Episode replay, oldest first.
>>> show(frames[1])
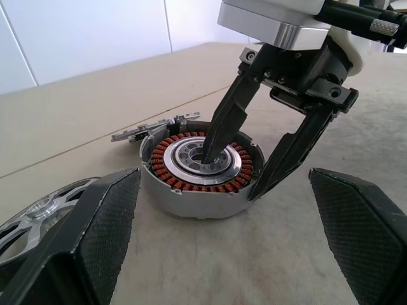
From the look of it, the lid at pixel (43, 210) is 6 inches from the camera.
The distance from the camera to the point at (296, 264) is 5 inches.
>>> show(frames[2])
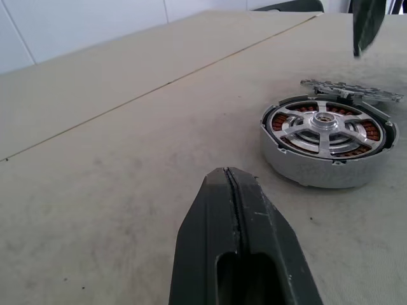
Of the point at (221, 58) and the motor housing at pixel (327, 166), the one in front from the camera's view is the motor housing at pixel (327, 166).
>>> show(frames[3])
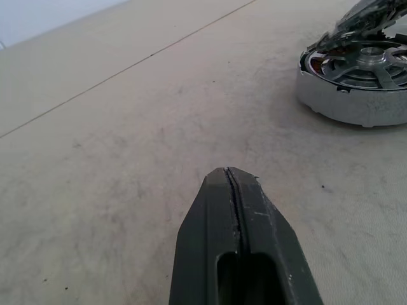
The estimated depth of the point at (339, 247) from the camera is 4 inches.
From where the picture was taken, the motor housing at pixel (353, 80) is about 6 inches away.
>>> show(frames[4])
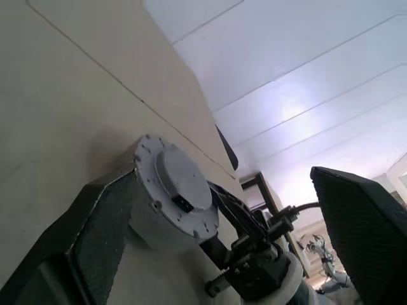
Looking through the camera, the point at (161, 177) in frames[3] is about 6 inches away.
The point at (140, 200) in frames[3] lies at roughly 6 inches from the camera.
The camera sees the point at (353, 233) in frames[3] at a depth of 4 inches.
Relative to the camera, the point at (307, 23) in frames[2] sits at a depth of 21 inches.
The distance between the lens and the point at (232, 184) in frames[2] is 3 inches.
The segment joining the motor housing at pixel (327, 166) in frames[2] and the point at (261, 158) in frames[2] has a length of 2 inches.
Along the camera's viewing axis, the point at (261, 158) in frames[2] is 8 inches out.
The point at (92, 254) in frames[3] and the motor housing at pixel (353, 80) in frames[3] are 7 inches apart.
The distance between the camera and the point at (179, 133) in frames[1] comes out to 9 inches.
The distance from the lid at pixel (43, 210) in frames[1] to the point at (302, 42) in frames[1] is 7 inches.
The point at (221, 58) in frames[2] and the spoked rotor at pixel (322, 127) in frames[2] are 11 inches apart.
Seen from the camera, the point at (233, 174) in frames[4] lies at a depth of 27 inches.
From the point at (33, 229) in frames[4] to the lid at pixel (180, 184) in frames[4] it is 4 inches.
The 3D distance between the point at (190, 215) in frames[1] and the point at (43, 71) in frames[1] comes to 23 inches.
